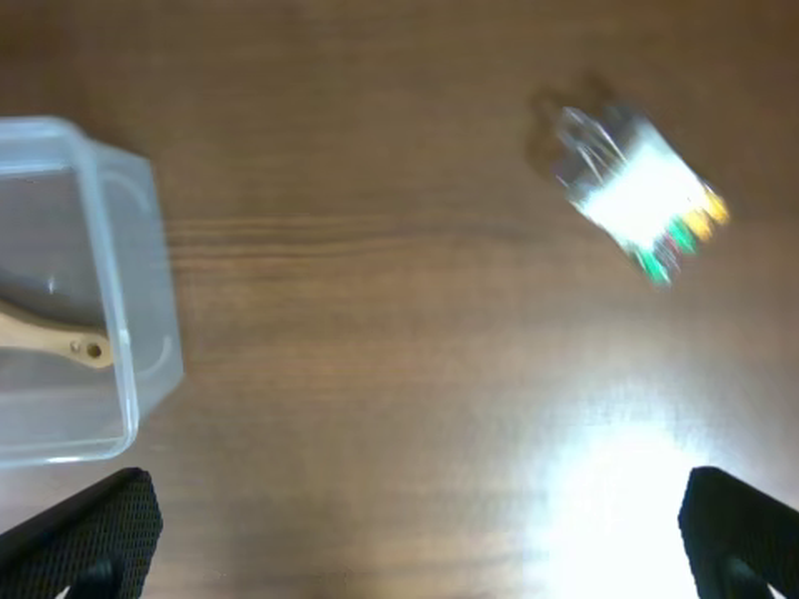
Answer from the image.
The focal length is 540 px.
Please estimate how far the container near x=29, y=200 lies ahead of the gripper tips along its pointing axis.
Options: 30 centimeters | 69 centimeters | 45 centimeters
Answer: 30 centimeters
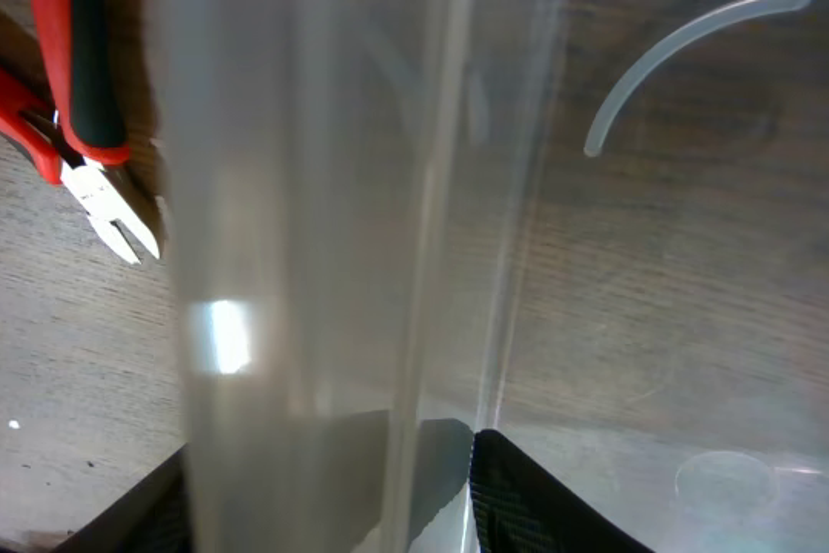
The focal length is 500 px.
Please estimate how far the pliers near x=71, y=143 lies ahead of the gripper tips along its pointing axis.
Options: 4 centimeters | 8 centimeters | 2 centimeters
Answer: 4 centimeters
